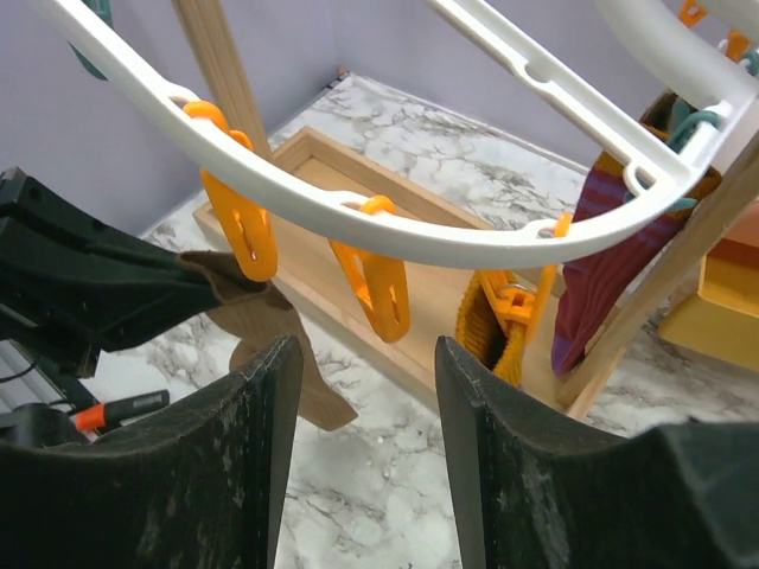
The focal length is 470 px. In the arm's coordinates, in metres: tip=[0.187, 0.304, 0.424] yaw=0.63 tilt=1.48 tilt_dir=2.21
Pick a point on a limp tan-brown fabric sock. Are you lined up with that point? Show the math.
Limp tan-brown fabric sock: pixel (254, 313)
Where the gripper would land, going straight down: (398, 529)
Error right in the picture ≈ -0.078 m
Error up in the picture ≈ 0.081 m
Picture right, in the arm's axes = (cos(yaw), sin(yaw)) = (cos(0.63), sin(0.63)) = (0.808, 0.589)
Picture up, in the arm's axes = (-sin(yaw), cos(yaw)) = (-0.589, 0.808)
Move = error right × picture right + error up × picture up = -0.078 × (0.808, 0.589) + 0.081 × (-0.589, 0.808) = (-0.111, 0.020) m
Target = tip + move = (0.187, 0.304) + (-0.111, 0.020) = (0.076, 0.324) m
Distance to move = √((-0.111)² + 0.020²) = 0.113 m
Lined up (within 0.02 m)? 0.113 ≥ 0.02, so no
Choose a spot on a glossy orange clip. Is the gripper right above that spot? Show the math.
Glossy orange clip: pixel (246, 224)
Where the gripper would land, going straight down: (398, 529)
Error right in the picture ≈ -0.048 m
Error up in the picture ≈ 0.053 m
Picture right, in the arm's axes = (cos(yaw), sin(yaw)) = (cos(0.63), sin(0.63)) = (0.808, 0.589)
Picture up, in the arm's axes = (-sin(yaw), cos(yaw)) = (-0.589, 0.808)
Move = error right × picture right + error up × picture up = -0.048 × (0.808, 0.589) + 0.053 × (-0.589, 0.808) = (-0.070, 0.015) m
Target = tip + move = (0.187, 0.304) + (-0.070, 0.015) = (0.117, 0.319) m
Distance to move = √((-0.070)² + 0.015²) = 0.072 m
Lined up (within 0.02 m)? 0.072 ≥ 0.02, so no
